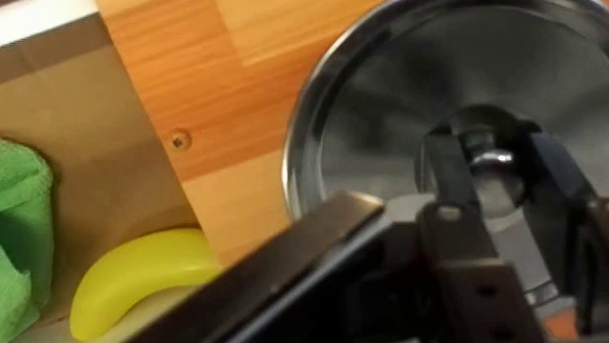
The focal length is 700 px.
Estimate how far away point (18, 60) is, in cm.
31.1
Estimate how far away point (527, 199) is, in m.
0.159
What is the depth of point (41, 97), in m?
0.320
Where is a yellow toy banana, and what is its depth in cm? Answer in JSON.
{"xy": [158, 262], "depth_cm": 33.5}
